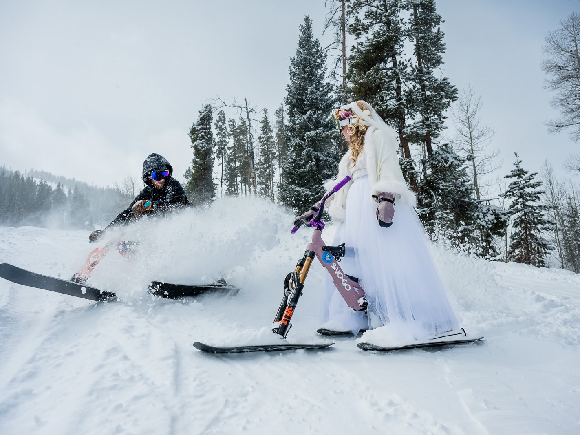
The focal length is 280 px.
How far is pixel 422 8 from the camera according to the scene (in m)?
14.6

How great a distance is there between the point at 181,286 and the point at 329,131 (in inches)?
652

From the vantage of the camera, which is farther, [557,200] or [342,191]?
[557,200]

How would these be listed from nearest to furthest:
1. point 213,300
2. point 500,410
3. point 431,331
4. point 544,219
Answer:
point 500,410 < point 431,331 < point 213,300 < point 544,219

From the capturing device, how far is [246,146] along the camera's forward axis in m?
35.3

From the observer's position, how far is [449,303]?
8.75 feet

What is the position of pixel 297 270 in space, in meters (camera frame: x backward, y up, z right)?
(-2.45, -0.46, 0.06)

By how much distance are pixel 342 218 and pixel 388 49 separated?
12434 mm

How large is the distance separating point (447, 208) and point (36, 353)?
13.4 metres

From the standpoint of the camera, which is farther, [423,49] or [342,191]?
[423,49]

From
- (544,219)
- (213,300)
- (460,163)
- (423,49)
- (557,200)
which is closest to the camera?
(213,300)

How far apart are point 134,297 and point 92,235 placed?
3.87ft

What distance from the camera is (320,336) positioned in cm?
289

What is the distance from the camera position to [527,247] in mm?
17050

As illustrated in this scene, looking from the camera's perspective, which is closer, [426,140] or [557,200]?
[426,140]

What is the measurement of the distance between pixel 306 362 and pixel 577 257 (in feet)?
135

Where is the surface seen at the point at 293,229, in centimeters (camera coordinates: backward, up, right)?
(-263, -11, 3)

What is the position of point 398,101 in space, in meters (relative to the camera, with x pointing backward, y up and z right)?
(-11.87, 4.77, 4.42)

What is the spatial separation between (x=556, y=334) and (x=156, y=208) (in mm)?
4718

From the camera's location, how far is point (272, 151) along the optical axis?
37023 mm

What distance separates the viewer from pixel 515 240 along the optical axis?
18.2 m

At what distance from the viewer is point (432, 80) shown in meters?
13.4

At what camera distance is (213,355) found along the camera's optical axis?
1981mm
